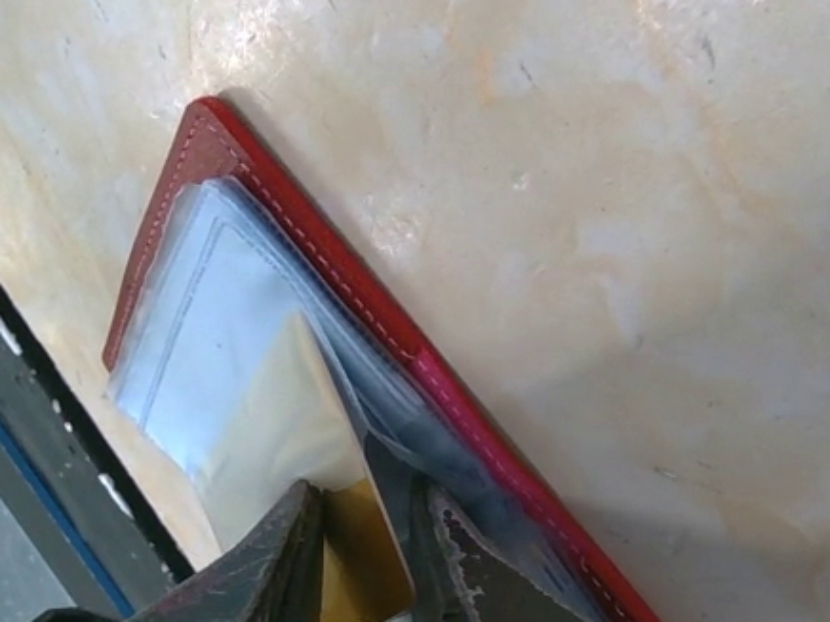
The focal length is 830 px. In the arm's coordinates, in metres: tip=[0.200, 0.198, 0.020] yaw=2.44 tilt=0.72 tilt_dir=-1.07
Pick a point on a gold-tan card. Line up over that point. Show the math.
Gold-tan card: pixel (364, 584)
Going straight down, the gripper lands at: (367, 493)
Offset right in the picture ≈ 0.007 m
Offset up in the picture ≈ -0.011 m
Picture right, in the arm's axes = (cos(yaw), sin(yaw)) = (cos(2.44), sin(2.44)) = (-0.764, 0.645)
Picture up, in the arm's axes = (-sin(yaw), cos(yaw)) = (-0.645, -0.764)
Move = offset right × picture right + offset up × picture up = 0.007 × (-0.764, 0.645) + (-0.011) × (-0.645, -0.764) = (0.002, 0.013) m
Target = tip + move = (0.200, 0.198) + (0.002, 0.013) = (0.202, 0.211) m
Length of the move = √(0.002² + 0.013²) = 0.013 m
Already lined up (within 0.02 m)? 0.013 < 0.02, so yes
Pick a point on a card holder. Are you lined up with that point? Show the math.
Card holder: pixel (419, 375)
Going straight down, the gripper lands at: (367, 493)
Offset right in the picture ≈ 0.006 m
Offset up in the picture ≈ 0.026 m
Picture right, in the arm's axes = (cos(yaw), sin(yaw)) = (cos(2.44), sin(2.44)) = (-0.764, 0.645)
Picture up, in the arm's axes = (-sin(yaw), cos(yaw)) = (-0.645, -0.764)
Move = offset right × picture right + offset up × picture up = 0.006 × (-0.764, 0.645) + 0.026 × (-0.645, -0.764) = (-0.021, -0.016) m
Target = tip + move = (0.200, 0.198) + (-0.021, -0.016) = (0.179, 0.182) m
Length of the move = √((-0.021)² + (-0.016)²) = 0.026 m
Lined up (within 0.02 m)? 0.026 ≥ 0.02, so no
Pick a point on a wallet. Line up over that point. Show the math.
Wallet: pixel (229, 299)
Going straight down, the gripper lands at: (367, 493)
Offset right in the picture ≈ -0.038 m
Offset up in the picture ≈ 0.024 m
Picture right, in the arm's axes = (cos(yaw), sin(yaw)) = (cos(2.44), sin(2.44)) = (-0.764, 0.645)
Picture up, in the arm's axes = (-sin(yaw), cos(yaw)) = (-0.645, -0.764)
Move = offset right × picture right + offset up × picture up = -0.038 × (-0.764, 0.645) + 0.024 × (-0.645, -0.764) = (0.014, -0.043) m
Target = tip + move = (0.200, 0.198) + (0.014, -0.043) = (0.214, 0.155) m
Length of the move = √(0.014² + (-0.043)²) = 0.045 m
Already lined up (within 0.02 m)? 0.045 ≥ 0.02, so no
